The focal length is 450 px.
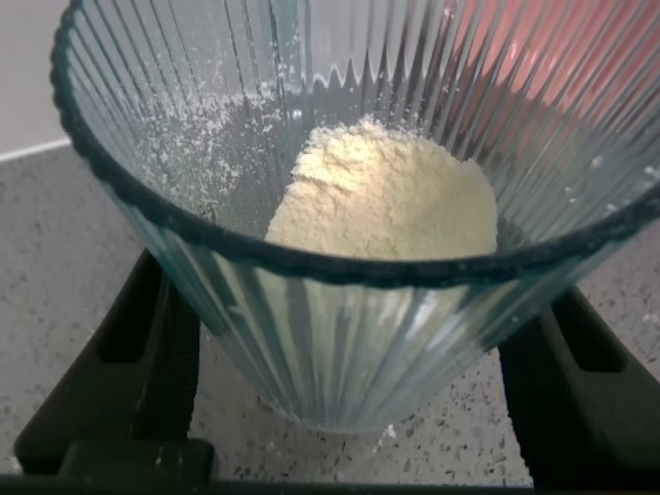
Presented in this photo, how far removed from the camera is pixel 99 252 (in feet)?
0.771

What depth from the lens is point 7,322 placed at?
21.3 centimetres

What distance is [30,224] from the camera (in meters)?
0.242

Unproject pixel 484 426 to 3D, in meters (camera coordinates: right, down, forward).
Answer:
(0.068, 0.079, 0.199)

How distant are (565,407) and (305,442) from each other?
5.40 inches

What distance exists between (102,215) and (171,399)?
199 mm

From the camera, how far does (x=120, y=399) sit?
6.9 centimetres

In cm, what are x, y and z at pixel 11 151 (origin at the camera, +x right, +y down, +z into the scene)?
(-20.0, -6.0, 26.6)

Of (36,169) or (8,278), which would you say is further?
(36,169)

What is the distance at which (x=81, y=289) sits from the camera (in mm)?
224

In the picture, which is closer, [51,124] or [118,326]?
[118,326]

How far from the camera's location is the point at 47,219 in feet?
0.802

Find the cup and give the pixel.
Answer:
(340, 344)

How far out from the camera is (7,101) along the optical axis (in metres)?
0.241

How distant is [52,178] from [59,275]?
7.1 cm

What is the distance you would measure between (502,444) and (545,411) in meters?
0.128

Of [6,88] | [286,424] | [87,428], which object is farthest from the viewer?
[6,88]

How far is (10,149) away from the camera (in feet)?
0.865
